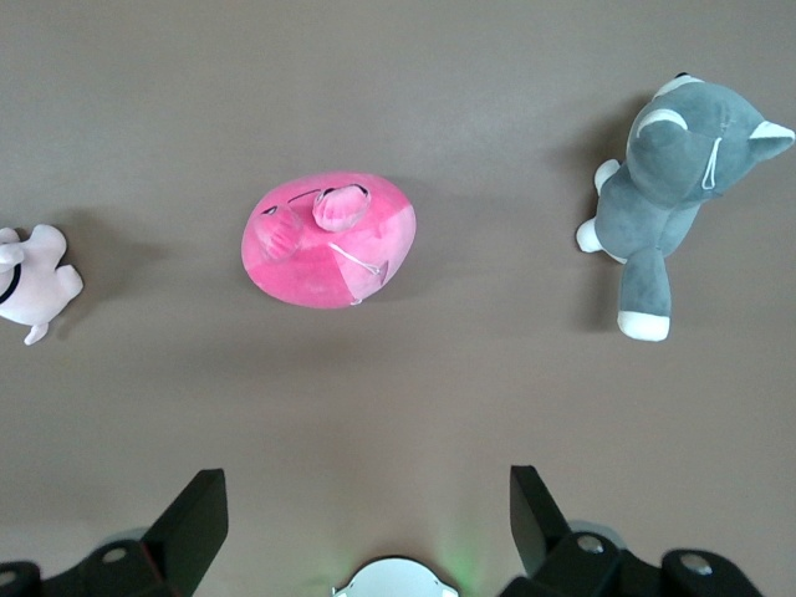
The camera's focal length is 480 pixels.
How far does the hand have to reach forward to get level with the grey husky plush? Roughly is fine. Don't use digits.
thirty-two centimetres
Please tell me if, in the camera image, the end effector must shift up or down to be aimed at the grey husky plush.
up
Give me the side offset to the pink toy, measured from the fingertips. Roughly is fine. Don't use digits.
left by five centimetres
